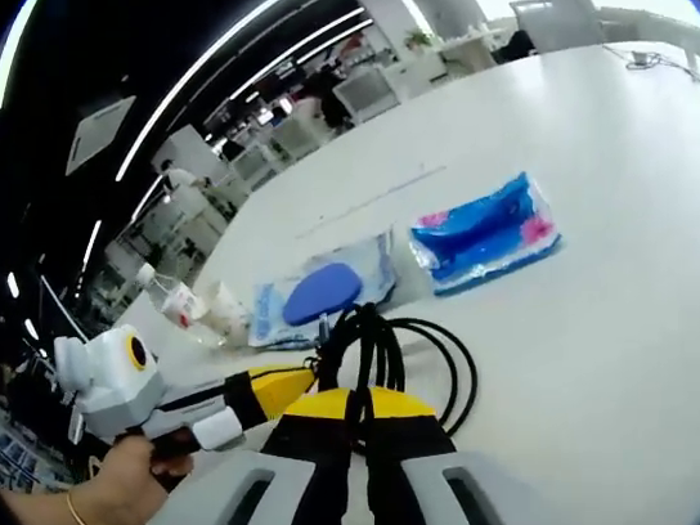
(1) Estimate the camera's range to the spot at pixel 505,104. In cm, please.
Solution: ~42.7 cm
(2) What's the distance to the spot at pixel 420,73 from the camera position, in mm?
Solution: ~2370 mm
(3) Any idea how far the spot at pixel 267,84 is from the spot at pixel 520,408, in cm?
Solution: ~357.9 cm
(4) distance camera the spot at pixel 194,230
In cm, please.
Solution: ~366.8 cm
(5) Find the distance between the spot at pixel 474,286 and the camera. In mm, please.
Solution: ~221 mm
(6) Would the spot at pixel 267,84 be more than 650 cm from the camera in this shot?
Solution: No
